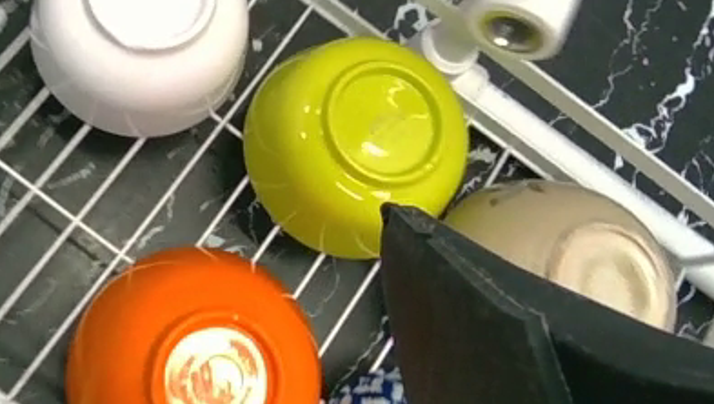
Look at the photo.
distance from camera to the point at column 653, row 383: 7 cm
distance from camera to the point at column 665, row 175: 40 cm
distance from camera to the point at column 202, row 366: 32 cm
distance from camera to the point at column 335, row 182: 36 cm
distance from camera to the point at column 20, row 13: 41 cm
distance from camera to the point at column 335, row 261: 45 cm
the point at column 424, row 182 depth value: 37 cm
